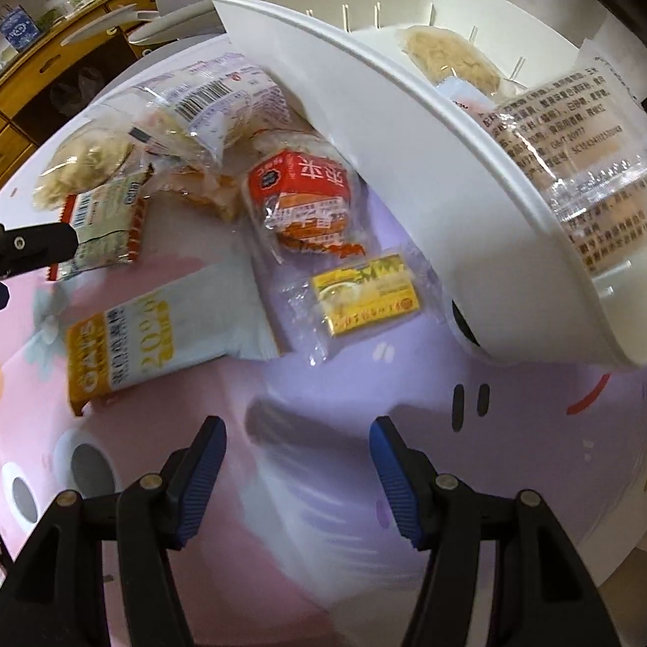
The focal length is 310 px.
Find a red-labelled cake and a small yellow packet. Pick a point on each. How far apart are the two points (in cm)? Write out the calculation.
Red-labelled cake: at (302, 194), depth ≈ 11.9 cm
Small yellow packet: at (367, 294), depth ≈ 12.4 cm
Gap across the image ≈ 5.0 cm
Depth gap = 12.4 - 11.9 = 0.5 cm
Total distance = √(gap across the image² + depth gap²) = √(5.0² + 0.5²) = 5.0 cm
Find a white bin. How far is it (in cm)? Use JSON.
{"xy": [396, 150], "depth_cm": 9.6}
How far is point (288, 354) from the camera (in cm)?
14.2
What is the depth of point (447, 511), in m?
0.063
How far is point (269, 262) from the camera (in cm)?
14.9
